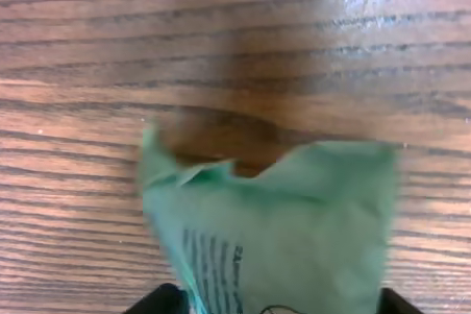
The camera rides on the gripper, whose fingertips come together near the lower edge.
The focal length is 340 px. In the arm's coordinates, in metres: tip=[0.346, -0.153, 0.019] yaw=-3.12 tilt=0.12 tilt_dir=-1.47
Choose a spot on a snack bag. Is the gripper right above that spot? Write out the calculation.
Snack bag: pixel (272, 228)
Where the gripper would land: (275, 255)
Gap right in the picture ≈ 0.000 m
Gap up in the picture ≈ 0.024 m
Picture right, in the arm's axes = (cos(yaw), sin(yaw)) = (cos(-3.12), sin(-3.12)) = (-1.000, -0.022)
Picture up, in the arm's axes = (-sin(yaw), cos(yaw)) = (0.022, -1.000)
Move = gap right · picture right + gap up · picture up = 0.000 · (-1.000, -0.022) + 0.024 · (0.022, -1.000) = (0.001, -0.024) m
New position = tip + move = (0.346, -0.153) + (0.001, -0.024) = (0.347, -0.177) m
Distance to move = √(0.001² + (-0.024)²) = 0.024 m
Lined up (within 0.02 m)? 0.024 ≥ 0.02, so no
